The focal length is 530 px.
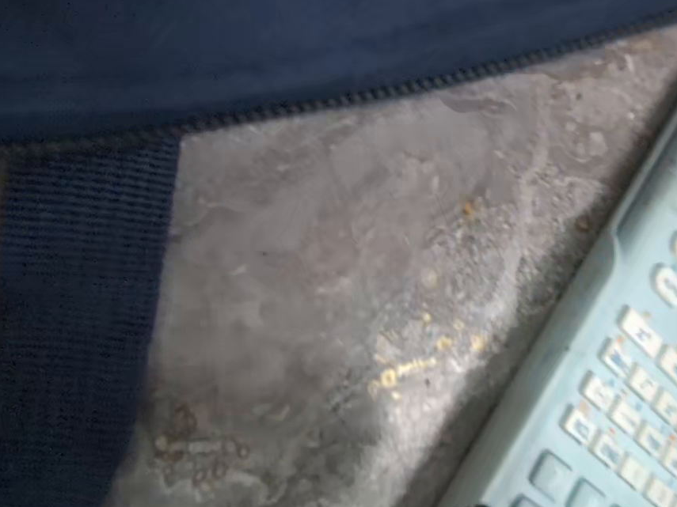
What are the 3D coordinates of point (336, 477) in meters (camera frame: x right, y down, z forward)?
(0.001, 0.045, 0.121)

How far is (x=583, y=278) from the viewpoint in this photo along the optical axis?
0.406 ft

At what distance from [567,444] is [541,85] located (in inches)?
3.23

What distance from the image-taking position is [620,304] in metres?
0.117

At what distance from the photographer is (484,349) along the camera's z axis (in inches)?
4.98

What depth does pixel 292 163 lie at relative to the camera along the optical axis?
114 mm

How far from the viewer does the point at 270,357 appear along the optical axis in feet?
0.380

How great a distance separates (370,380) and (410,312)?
0.054ft

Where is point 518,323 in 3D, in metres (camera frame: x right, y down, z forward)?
(0.046, 0.017, 0.128)

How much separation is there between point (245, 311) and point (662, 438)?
10.3 cm

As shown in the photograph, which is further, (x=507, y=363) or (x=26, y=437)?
(x=507, y=363)

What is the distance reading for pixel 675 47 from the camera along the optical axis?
0.440 ft

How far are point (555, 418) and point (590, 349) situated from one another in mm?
17

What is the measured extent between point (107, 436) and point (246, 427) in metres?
0.024

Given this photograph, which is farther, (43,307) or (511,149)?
(511,149)

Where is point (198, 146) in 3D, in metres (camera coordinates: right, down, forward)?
(-0.025, -0.019, 0.111)

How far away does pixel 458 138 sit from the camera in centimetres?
12.2

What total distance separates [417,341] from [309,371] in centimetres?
2.4

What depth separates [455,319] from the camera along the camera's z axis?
0.125 m

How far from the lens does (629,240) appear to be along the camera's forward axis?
0.119 meters

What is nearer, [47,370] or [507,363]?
[47,370]
